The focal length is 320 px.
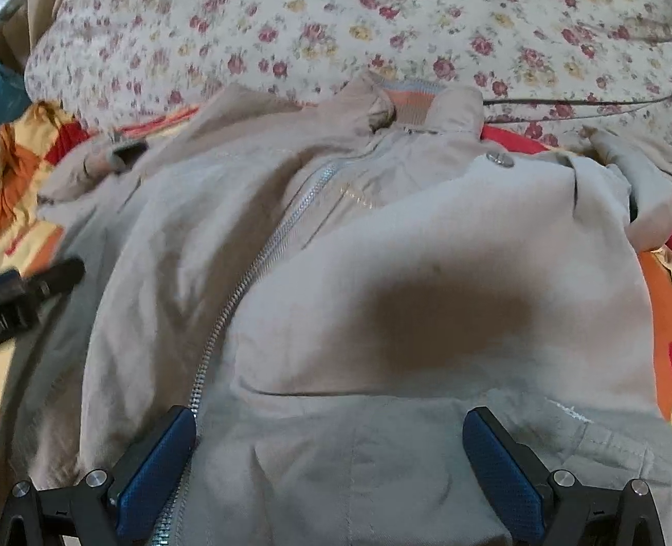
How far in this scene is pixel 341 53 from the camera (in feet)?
1.02

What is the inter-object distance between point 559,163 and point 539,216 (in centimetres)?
4.7

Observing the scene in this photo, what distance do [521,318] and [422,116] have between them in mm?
252

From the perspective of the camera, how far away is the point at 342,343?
0.12m

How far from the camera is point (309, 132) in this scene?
28.1 cm

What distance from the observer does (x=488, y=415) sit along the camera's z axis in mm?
93

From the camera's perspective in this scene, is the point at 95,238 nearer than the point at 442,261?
No

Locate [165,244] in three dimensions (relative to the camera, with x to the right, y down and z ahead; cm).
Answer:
(-7.7, -1.5, 13.0)

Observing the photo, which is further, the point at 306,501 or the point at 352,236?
the point at 352,236

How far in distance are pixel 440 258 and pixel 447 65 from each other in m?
0.30

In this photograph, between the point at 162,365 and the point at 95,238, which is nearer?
the point at 162,365

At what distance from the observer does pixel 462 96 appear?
24.9 centimetres

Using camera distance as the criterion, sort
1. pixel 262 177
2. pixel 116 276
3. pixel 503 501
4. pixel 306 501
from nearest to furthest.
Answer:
pixel 503 501 < pixel 306 501 < pixel 116 276 < pixel 262 177

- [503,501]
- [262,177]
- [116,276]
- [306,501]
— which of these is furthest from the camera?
[262,177]

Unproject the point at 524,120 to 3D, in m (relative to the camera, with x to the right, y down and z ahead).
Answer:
(0.218, -0.187, 0.292)

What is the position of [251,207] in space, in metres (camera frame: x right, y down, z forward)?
(-0.044, -0.035, 0.162)

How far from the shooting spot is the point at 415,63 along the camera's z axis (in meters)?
0.30

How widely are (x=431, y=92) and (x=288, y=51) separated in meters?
0.18

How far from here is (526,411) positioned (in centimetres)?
11.1

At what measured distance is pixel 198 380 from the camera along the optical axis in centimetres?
12.3

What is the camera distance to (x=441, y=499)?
0.269 ft

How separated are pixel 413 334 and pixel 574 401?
0.09 meters

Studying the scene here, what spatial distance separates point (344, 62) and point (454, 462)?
390 millimetres
